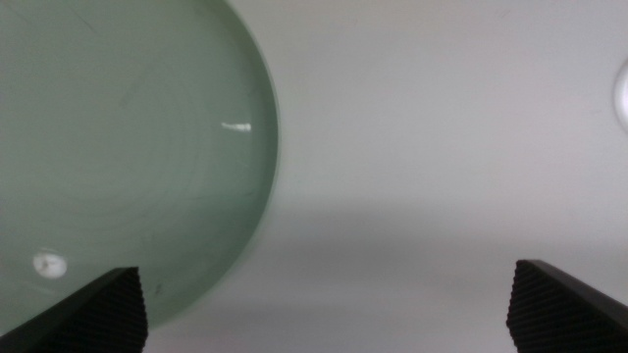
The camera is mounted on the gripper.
What's the straight distance from point <284, 176> over to point <47, 292>? (Unit: mm) Answer: 128
Please tell me the depth of point <270, 57> as seen from the camera. (Unit: mm) Answer: 218
Estimate the distance that separates point <552, 116> and point <203, 266>. (Unit: mm) Answer: 186
Depth of point <88, 209> from the viewer? (Unit: mm) Answer: 217
Report the point-to-point distance between point <170, 20> and point <88, 209>. (Unit: mm) Answer: 100
distance camera point <47, 292>
(Unit: mm) Answer: 216
What distance is point <170, 20> from the camera at? (Unit: mm) Answer: 216
Need depth of point <284, 176> from the camera. (Unit: mm) Answer: 218
